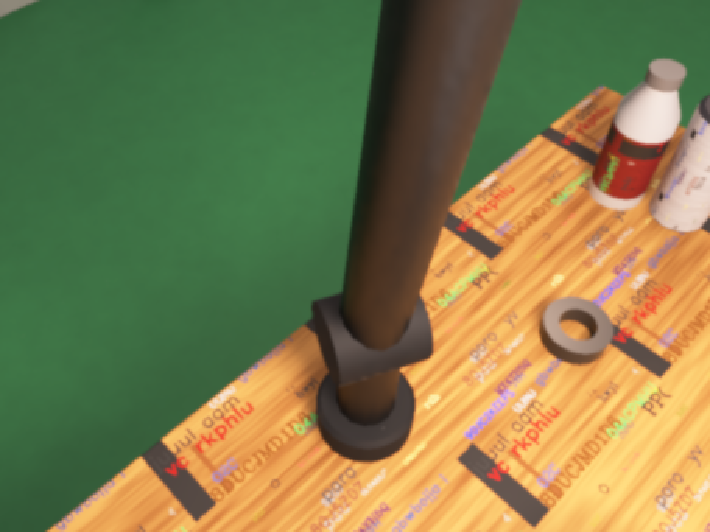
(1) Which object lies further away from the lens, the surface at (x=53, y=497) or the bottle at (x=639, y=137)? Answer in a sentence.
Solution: Checking the surface at (x=53, y=497) against the bottle at (x=639, y=137), the farther from the camera turns out to be the surface at (x=53, y=497).
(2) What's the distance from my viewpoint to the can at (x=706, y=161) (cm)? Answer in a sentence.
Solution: The camera sees the can at (x=706, y=161) at a depth of 64 centimeters.
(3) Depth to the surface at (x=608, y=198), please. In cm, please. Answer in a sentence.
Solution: The surface at (x=608, y=198) is at a depth of 73 centimeters.
